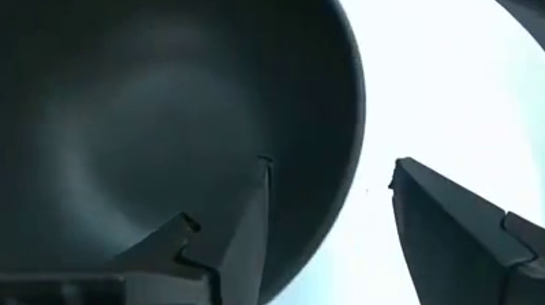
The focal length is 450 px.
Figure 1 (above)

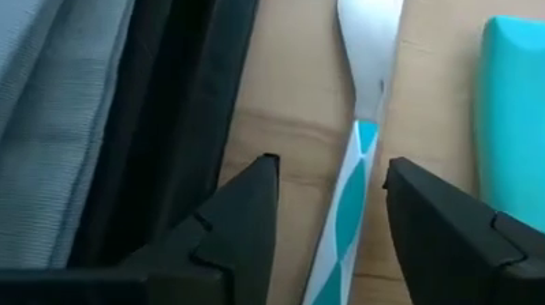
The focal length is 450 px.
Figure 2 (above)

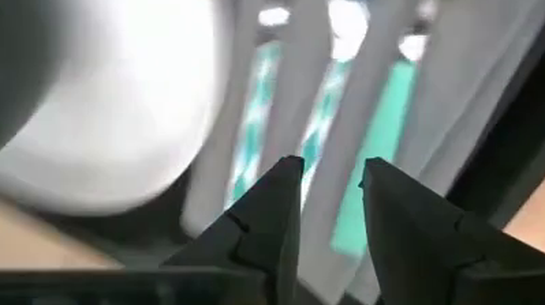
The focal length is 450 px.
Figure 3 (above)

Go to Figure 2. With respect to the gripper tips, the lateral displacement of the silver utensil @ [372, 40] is 1.0 centimeters right.
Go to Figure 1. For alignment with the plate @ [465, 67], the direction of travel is right.
